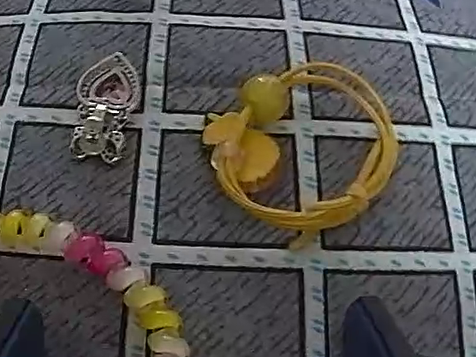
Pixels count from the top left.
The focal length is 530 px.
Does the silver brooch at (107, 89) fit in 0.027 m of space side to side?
yep

